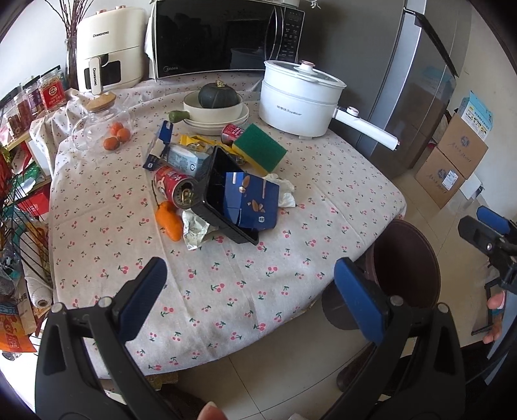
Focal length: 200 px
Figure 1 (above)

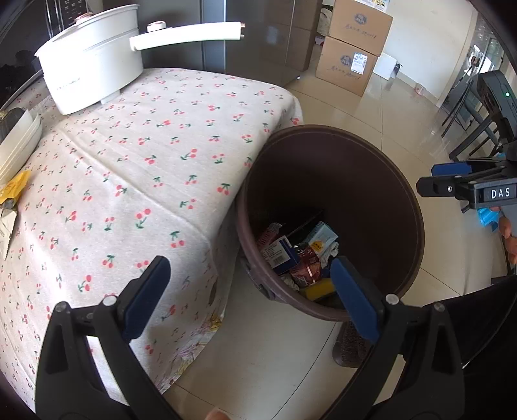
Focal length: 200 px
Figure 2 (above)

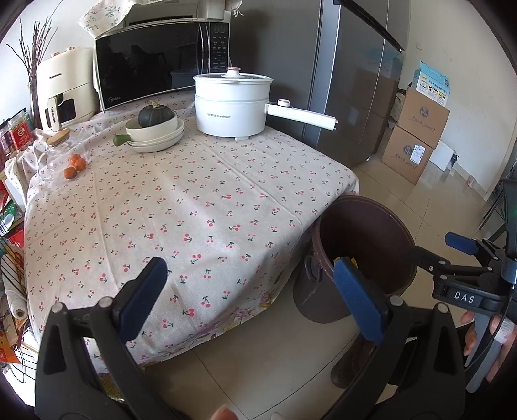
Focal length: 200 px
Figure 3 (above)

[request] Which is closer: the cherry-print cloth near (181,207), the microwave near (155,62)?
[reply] the cherry-print cloth
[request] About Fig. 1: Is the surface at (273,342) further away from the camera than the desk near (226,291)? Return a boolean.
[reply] true
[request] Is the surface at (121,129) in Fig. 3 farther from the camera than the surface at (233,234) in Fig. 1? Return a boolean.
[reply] true
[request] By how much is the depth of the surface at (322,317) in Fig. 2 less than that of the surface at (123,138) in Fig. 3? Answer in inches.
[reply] 11in
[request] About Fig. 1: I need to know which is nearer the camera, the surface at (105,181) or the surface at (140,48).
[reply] the surface at (105,181)
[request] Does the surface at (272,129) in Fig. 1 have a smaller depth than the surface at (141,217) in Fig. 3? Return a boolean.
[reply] false
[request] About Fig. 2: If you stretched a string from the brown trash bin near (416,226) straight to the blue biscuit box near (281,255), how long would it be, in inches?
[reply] about 9in
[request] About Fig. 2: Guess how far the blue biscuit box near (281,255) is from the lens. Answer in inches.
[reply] about 14in
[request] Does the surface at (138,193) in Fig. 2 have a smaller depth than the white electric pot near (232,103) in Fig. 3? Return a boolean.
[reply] true
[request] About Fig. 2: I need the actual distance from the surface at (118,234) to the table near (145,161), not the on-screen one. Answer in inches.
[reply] about 3in
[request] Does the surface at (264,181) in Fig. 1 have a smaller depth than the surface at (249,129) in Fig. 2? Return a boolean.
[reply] false
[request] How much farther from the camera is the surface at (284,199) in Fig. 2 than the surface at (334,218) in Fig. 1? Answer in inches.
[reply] 3in
